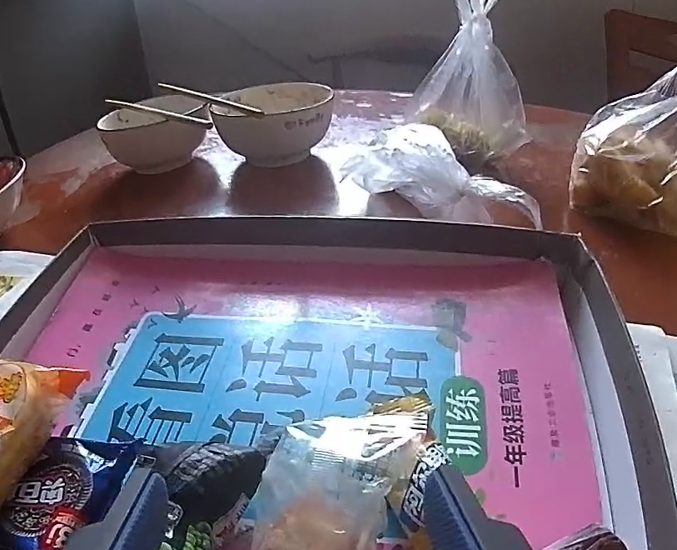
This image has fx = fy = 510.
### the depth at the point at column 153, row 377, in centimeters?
23.4 centimetres.

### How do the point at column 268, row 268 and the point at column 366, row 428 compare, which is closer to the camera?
The point at column 366, row 428.

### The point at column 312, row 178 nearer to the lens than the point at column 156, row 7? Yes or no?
Yes.

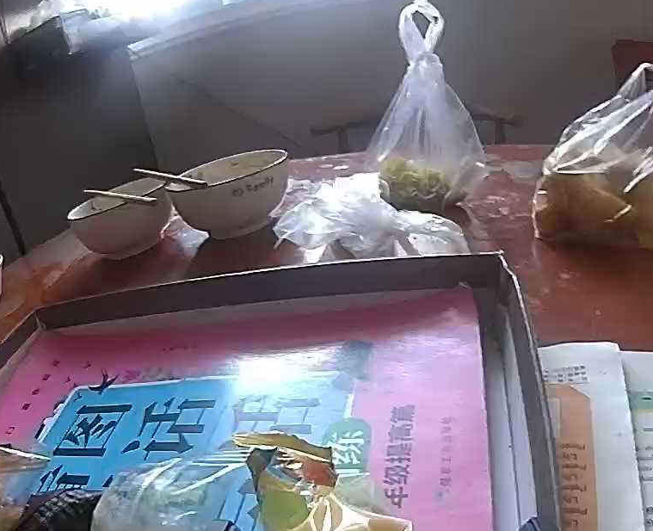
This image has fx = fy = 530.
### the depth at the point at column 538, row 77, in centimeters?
112.6 centimetres.

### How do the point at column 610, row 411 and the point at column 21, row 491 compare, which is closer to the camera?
The point at column 21, row 491.

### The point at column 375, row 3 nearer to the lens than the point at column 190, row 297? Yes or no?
No.

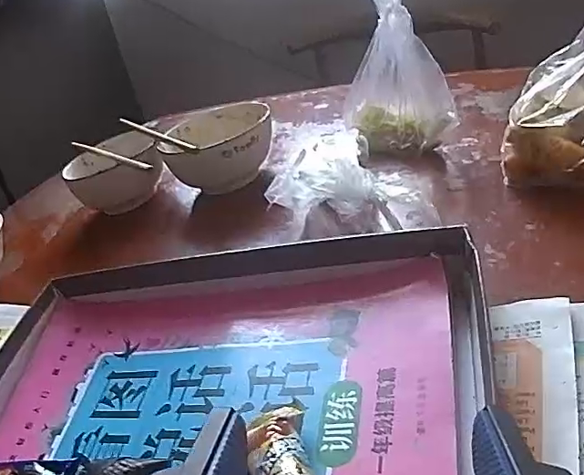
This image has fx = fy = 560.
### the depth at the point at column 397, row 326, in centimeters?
29.4 centimetres.

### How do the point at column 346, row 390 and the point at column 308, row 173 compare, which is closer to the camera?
The point at column 346, row 390.

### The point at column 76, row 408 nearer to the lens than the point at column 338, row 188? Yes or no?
Yes.

